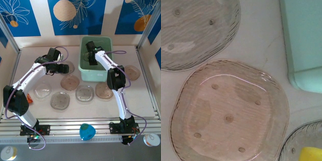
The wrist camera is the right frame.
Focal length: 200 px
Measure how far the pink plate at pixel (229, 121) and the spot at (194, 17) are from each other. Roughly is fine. Approx. 142 millimeters
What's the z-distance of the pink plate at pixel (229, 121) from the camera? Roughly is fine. Approx. 262 millimeters
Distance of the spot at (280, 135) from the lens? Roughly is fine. Approx. 284 millimeters
